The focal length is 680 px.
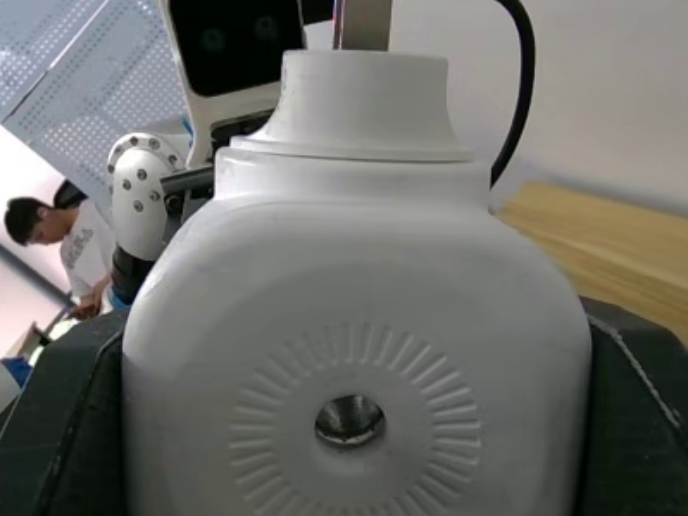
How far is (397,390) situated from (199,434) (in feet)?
0.078

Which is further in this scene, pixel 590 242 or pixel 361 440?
pixel 590 242

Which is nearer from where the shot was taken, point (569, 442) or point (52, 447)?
point (52, 447)

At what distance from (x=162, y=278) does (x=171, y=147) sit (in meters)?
0.267

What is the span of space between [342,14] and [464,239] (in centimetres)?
3.5

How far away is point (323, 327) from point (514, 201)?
2.212 feet

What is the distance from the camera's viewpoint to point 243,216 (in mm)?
78

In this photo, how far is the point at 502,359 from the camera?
0.080m

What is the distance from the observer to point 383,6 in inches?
3.51

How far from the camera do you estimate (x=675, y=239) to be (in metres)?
0.506

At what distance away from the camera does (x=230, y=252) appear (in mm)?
76

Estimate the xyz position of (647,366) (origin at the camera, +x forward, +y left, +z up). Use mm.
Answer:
(76, -33, -12)

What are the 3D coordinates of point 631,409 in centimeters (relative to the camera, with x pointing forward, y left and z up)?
(7.6, -3.1, -1.6)

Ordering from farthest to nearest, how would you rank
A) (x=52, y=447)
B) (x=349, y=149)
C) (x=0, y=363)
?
(x=0, y=363) → (x=349, y=149) → (x=52, y=447)

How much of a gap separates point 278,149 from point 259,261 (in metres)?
0.016

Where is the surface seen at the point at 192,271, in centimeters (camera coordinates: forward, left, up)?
(7.6, 1.7, -0.2)

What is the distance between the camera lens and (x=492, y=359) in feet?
0.263

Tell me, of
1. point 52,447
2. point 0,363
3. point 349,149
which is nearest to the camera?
point 52,447

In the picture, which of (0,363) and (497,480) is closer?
(497,480)

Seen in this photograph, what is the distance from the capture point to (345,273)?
0.077m

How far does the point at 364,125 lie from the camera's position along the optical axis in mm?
83

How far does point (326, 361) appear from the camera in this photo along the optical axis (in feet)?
0.259

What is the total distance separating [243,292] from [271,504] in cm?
2.7
